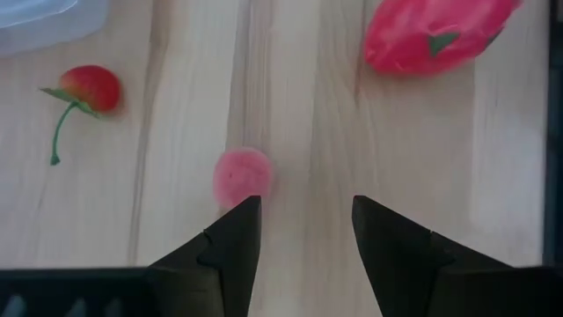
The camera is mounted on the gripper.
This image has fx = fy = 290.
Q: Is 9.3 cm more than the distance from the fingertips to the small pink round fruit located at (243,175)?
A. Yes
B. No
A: A.
